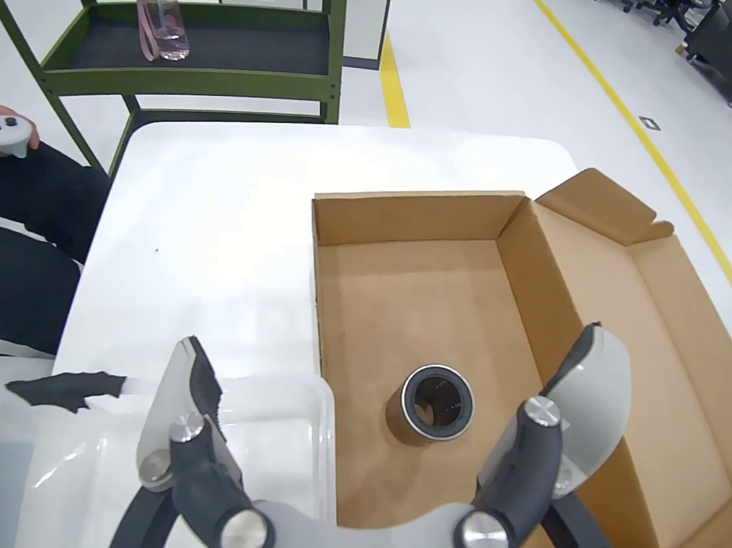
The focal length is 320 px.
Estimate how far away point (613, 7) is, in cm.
233.4
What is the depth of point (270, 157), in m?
0.386
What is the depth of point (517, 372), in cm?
29.9
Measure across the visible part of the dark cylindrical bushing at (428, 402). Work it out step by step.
Actual size ≈ 4.9 cm
Endpoints: (421, 366), (436, 441)
Apparent size = √((436 − 421)² + (441 − 366)²) = 76 px
